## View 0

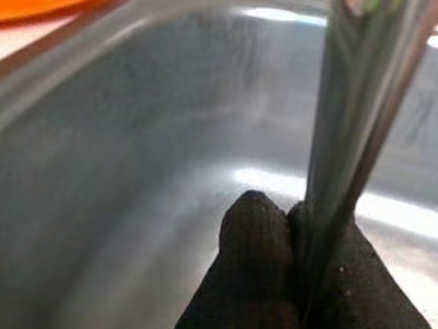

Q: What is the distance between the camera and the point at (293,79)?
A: 44.1 centimetres.
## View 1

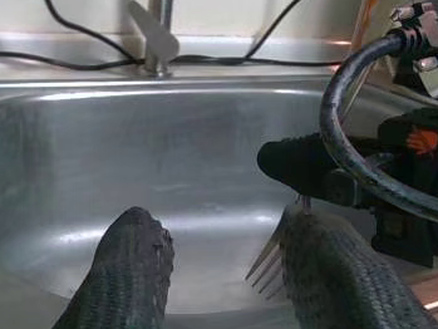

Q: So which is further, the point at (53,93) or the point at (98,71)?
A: The point at (98,71).
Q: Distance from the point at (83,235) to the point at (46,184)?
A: 7.3 centimetres.
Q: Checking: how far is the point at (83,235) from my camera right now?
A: 54.6 centimetres.
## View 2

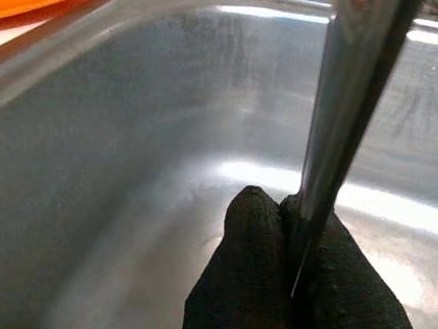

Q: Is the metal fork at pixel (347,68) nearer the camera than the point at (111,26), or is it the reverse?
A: The metal fork at pixel (347,68).
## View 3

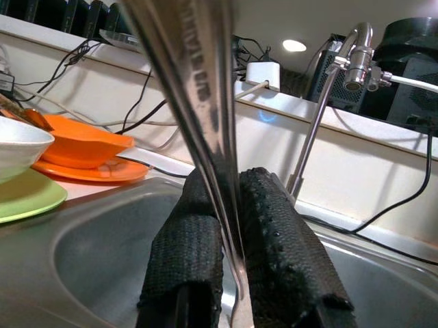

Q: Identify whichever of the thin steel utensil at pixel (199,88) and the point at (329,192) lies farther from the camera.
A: The point at (329,192).
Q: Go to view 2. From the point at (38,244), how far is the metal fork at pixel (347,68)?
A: 23.8 centimetres.
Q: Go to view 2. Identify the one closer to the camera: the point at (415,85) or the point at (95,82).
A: The point at (95,82).
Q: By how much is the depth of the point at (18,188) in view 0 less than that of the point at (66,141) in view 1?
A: 24.2 centimetres.
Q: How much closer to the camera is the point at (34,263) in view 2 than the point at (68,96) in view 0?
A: 5.3 centimetres.
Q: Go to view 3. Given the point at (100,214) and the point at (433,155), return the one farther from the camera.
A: The point at (433,155).
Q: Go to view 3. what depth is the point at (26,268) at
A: 18.7 centimetres.
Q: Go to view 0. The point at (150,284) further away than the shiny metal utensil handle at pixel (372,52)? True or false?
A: True.
